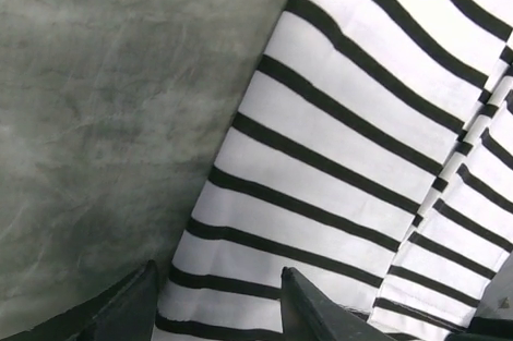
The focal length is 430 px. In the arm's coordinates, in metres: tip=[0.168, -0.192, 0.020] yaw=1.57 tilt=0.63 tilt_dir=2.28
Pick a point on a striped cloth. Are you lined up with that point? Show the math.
Striped cloth: pixel (392, 57)
Going straight down, the gripper lands at: (207, 263)
Offset right in the picture ≈ 0.073 m
Offset up in the picture ≈ 0.068 m
Picture right, in the arm's axes = (cos(yaw), sin(yaw)) = (cos(1.57), sin(1.57)) = (0.001, 1.000)
Picture up, in the arm's axes = (-sin(yaw), cos(yaw)) = (-1.000, 0.001)
Move = offset right * picture right + offset up * picture up = 0.073 * (0.001, 1.000) + 0.068 * (-1.000, 0.001) = (-0.068, 0.073) m
Goal = tip + move = (0.168, -0.192) + (-0.068, 0.073) = (0.100, -0.119) m
Distance to move = sqrt((-0.068)^2 + 0.073^2) = 0.100 m
Lined up (within 0.02 m)? 0.100 >= 0.02, so no
